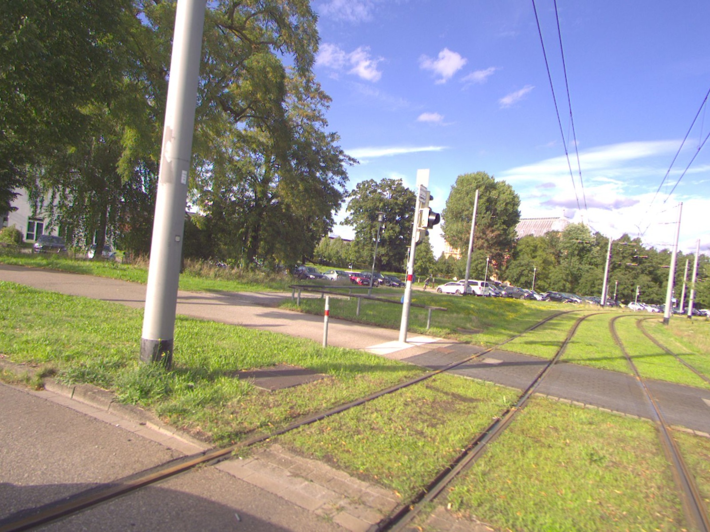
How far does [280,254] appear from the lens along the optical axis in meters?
25.4

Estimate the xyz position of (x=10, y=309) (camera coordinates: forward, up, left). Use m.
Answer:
(7.55, -0.74, 6.00)

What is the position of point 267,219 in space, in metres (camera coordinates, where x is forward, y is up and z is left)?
(24.41, 2.47, 4.84)

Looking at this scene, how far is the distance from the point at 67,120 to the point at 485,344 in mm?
10736

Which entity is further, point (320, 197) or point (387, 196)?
point (387, 196)

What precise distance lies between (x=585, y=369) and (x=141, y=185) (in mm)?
26800

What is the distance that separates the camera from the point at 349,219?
72.8 m

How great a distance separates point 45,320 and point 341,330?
5805 mm

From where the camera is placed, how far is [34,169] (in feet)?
79.4

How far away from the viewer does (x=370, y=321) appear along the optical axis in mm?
12526

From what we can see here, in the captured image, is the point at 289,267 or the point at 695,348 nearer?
the point at 695,348

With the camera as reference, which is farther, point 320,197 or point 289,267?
point 320,197

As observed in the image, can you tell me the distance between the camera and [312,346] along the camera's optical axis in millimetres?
7666

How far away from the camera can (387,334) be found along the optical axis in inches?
432

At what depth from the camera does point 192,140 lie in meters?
4.90

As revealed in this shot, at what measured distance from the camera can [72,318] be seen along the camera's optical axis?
24.6 feet

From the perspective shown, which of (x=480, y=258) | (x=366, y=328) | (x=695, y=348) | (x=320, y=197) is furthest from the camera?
(x=480, y=258)

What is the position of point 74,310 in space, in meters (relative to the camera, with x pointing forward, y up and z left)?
(8.36, -0.83, 5.40)

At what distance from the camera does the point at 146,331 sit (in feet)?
22.9

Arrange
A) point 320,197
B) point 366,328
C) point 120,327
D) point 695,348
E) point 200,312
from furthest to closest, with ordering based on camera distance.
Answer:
point 320,197 → point 695,348 → point 366,328 → point 200,312 → point 120,327

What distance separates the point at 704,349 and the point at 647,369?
9.52 metres

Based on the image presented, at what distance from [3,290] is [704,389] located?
1518 cm

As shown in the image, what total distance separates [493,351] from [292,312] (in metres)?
5.66
